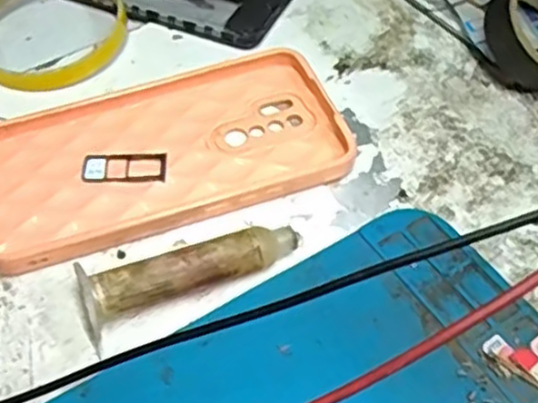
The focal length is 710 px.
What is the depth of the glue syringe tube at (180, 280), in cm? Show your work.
Endpoints: (87, 337), (291, 227)
Real size ≈ 9.0 cm
Apparent size = √((291 - 87)² + (337 - 227)²) = 232 px
Distance = focal length × real size / apparent size = 710 × 9.0 / 232 = 27.5 cm
